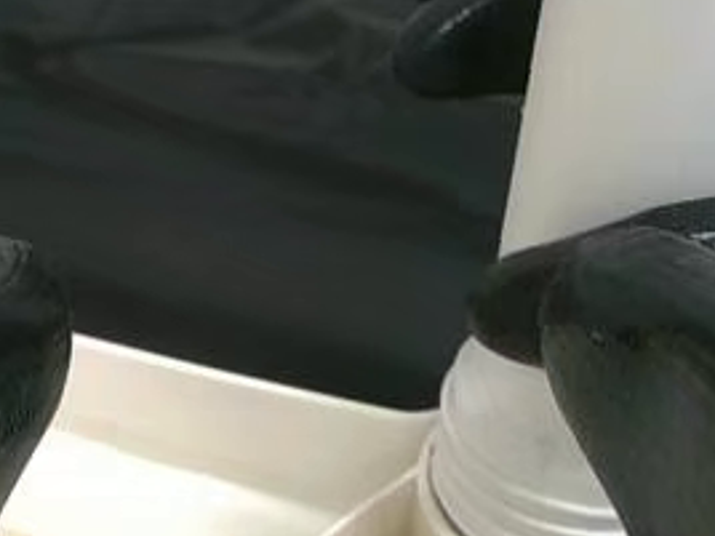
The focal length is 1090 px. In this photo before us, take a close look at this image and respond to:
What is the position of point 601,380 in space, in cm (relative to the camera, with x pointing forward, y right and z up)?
(9.3, 2.0, -0.9)

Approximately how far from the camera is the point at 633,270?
3.58 inches

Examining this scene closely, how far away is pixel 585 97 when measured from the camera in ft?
0.516

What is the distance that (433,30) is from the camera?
0.682ft

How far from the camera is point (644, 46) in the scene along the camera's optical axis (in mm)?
150

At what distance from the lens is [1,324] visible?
0.081 metres

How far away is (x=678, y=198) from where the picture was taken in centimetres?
15.8

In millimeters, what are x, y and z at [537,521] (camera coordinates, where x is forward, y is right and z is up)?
(193, 30, -43)

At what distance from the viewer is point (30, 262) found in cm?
9.1

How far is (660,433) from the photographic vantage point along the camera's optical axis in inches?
3.32

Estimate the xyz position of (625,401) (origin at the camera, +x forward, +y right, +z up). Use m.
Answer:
(0.089, 0.021, -0.010)

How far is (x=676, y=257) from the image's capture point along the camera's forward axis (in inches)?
3.57
